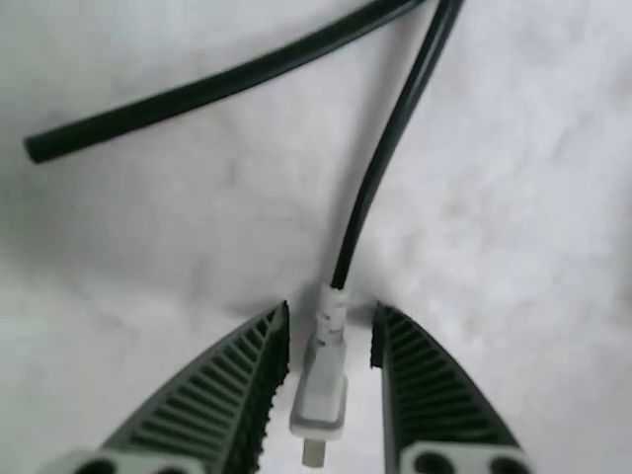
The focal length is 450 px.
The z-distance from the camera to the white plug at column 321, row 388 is 12.7 centimeters.
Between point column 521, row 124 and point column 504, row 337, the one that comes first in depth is point column 521, row 124.
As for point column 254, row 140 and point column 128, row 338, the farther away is point column 128, row 338.
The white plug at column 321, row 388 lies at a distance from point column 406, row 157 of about 6.8 centimeters.
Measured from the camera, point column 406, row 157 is 11.1 centimeters away.
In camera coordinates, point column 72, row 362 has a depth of 15.3 centimeters.
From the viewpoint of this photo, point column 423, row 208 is 11.8 centimeters away.
